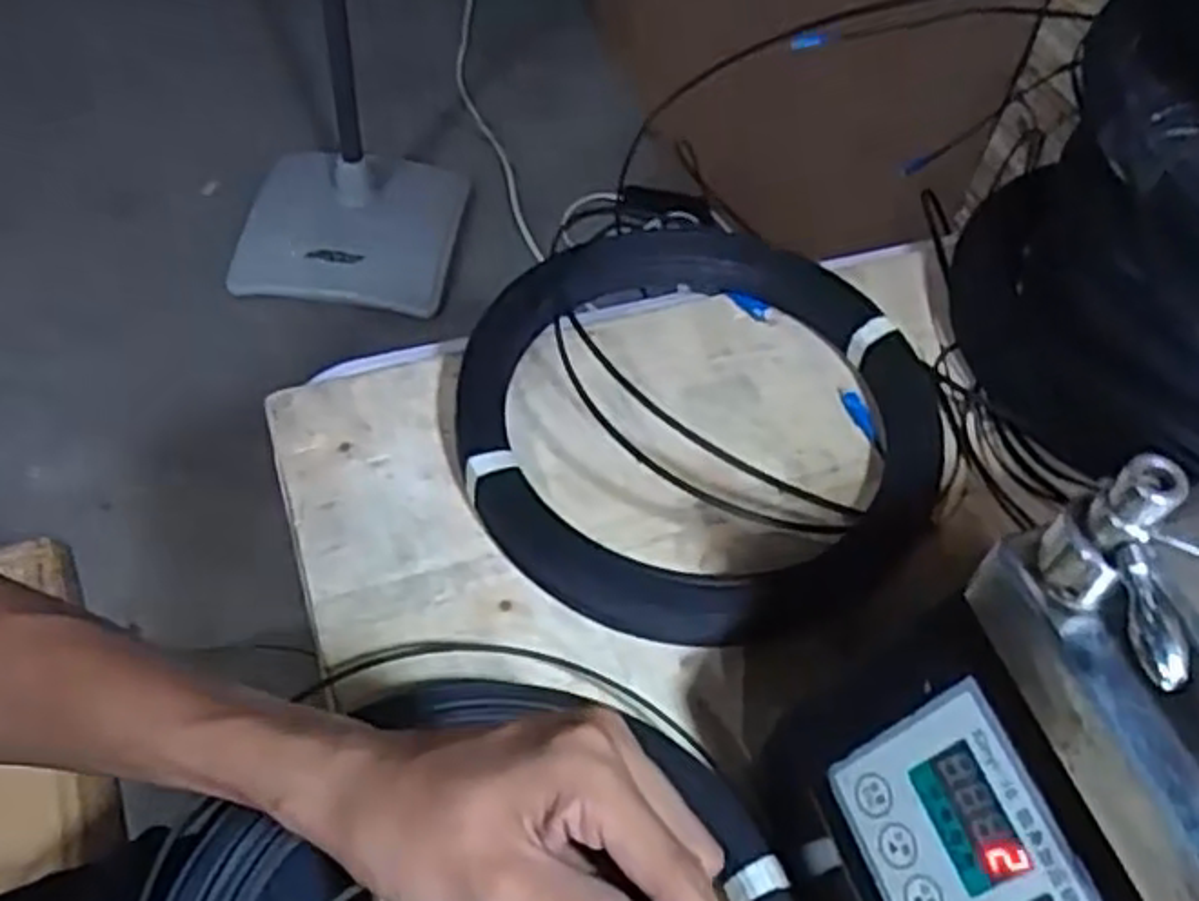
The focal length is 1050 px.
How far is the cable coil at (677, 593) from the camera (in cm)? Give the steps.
Opposite edges: (454, 432), (942, 432)
Physical span ~ 32.3 cm
Span in pixels = 942 - 454 = 488 px
Depth = focal length * physical span / span in pixels = 1050 * 32.3 / 488 = 69.5 cm
